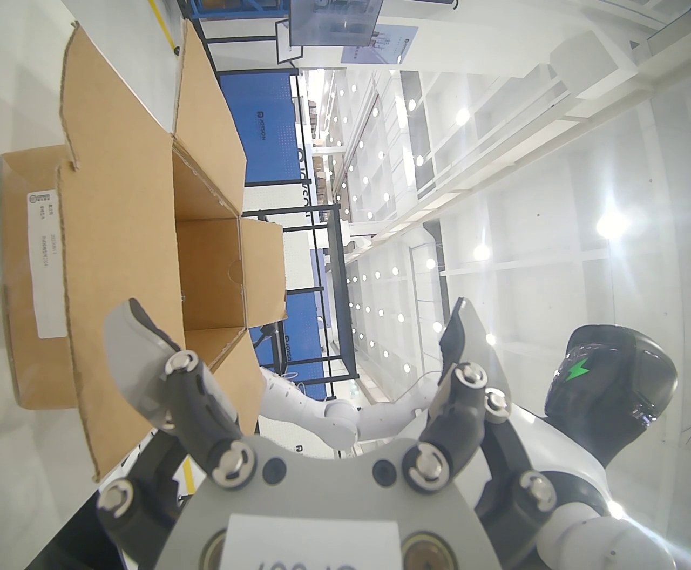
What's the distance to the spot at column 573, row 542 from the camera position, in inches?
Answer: About 9.9in
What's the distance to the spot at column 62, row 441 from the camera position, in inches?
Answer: About 10.0in
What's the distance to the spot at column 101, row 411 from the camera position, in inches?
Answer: About 4.7in
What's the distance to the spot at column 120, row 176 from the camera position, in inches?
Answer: About 5.8in
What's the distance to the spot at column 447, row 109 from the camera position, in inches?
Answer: About 171.2in
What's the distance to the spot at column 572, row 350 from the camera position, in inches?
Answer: About 20.5in
